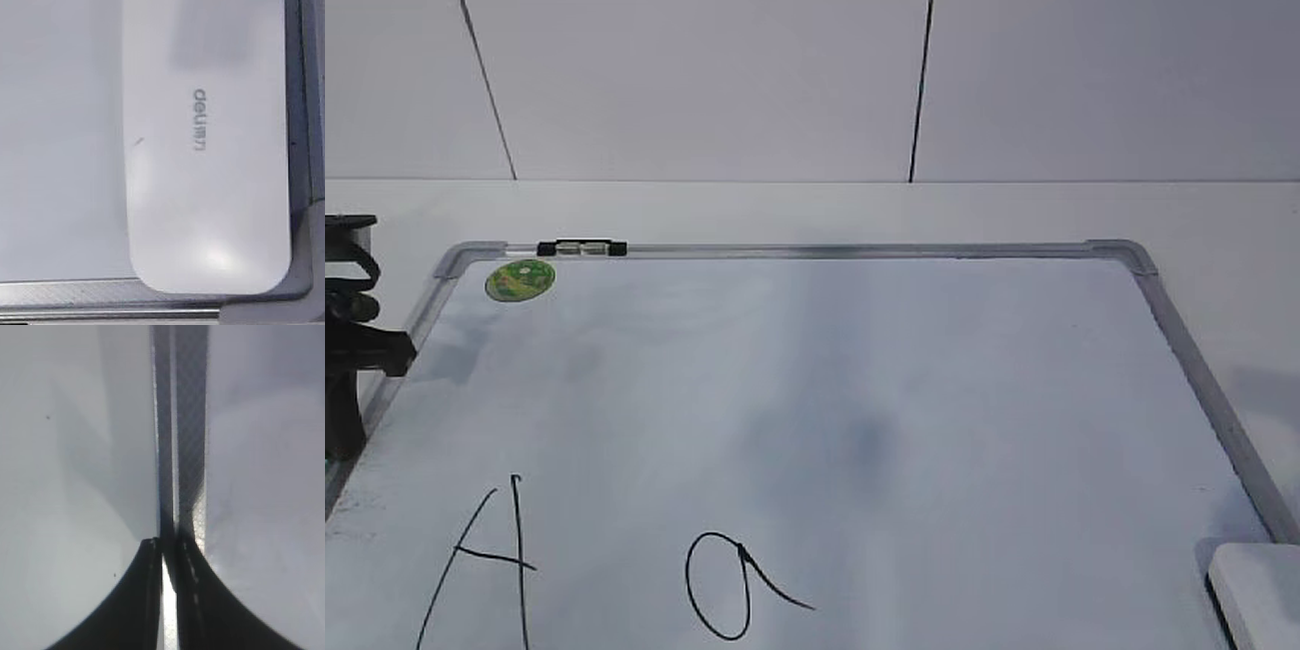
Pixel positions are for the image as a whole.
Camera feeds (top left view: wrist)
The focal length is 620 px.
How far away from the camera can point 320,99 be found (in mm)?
248

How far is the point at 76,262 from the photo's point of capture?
274mm

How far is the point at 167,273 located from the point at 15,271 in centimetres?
8.4

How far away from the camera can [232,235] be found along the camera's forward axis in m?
0.225

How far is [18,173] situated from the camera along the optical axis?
0.933 ft

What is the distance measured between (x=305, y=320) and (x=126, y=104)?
0.108 m

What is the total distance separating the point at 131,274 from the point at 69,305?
32 millimetres

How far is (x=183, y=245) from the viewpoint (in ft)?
0.753

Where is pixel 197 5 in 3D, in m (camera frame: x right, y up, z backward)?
(0.013, 0.058, -0.234)

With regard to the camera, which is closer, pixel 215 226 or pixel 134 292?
pixel 215 226

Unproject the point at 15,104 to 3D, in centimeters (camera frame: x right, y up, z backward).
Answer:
(-6.7, 2.6, -28.7)

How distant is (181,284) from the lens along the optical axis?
231mm

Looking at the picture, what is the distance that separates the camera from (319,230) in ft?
0.783

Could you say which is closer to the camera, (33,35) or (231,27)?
(231,27)

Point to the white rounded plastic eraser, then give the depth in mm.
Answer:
(206, 116), 227 mm

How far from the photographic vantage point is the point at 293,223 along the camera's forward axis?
24.4cm

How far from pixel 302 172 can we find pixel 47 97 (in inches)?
4.66
